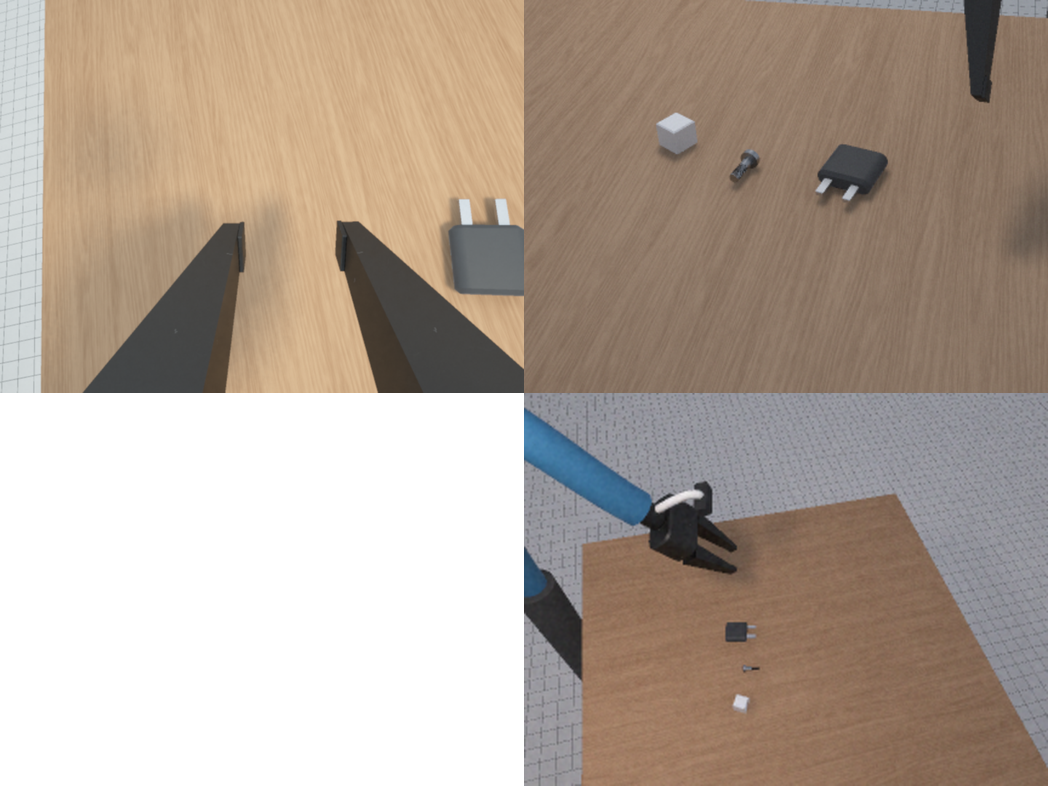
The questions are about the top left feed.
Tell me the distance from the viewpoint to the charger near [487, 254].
23.0 centimetres
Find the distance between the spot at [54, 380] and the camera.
26.4 centimetres
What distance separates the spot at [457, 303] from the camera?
23.8 centimetres
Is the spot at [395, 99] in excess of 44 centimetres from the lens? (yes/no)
No
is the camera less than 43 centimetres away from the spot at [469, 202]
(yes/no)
Yes
